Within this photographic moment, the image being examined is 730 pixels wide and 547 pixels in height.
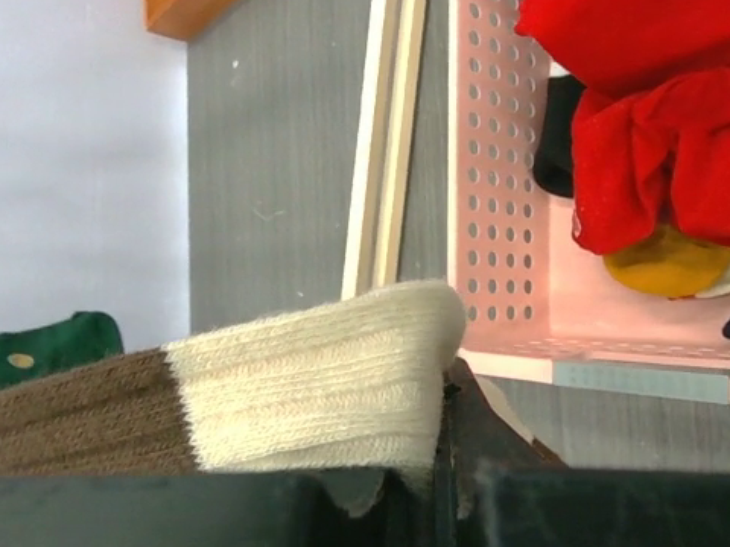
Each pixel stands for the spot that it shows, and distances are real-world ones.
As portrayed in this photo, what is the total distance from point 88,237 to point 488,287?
19.79 inches

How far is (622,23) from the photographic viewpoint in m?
0.270

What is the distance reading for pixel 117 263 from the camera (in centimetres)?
72.9

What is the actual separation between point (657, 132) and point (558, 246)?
0.359ft

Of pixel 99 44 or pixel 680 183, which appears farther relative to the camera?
pixel 99 44

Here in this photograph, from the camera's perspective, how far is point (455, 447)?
89 millimetres

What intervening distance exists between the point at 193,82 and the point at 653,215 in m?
0.596

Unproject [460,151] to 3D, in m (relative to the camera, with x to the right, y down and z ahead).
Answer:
(0.050, -0.064, 0.342)

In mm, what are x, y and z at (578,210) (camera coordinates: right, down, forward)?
(104, -31, 310)

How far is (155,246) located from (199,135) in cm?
13.2

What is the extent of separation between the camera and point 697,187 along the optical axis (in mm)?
265

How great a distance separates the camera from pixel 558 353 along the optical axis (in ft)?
1.022

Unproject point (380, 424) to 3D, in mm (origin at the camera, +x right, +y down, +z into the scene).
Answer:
(3, 22, 97)

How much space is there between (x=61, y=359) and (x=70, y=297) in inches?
8.90

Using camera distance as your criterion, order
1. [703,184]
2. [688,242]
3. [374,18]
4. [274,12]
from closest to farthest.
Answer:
[703,184]
[688,242]
[374,18]
[274,12]

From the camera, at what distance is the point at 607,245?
30.1 cm

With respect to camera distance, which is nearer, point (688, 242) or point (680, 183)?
point (680, 183)

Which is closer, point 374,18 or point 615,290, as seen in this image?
point 615,290

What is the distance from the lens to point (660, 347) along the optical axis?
32.2 centimetres

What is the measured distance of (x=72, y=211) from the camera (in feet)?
2.310

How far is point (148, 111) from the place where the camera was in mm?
755

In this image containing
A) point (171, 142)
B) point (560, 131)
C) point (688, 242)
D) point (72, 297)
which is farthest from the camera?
point (171, 142)

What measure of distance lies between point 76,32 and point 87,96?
2.59 inches
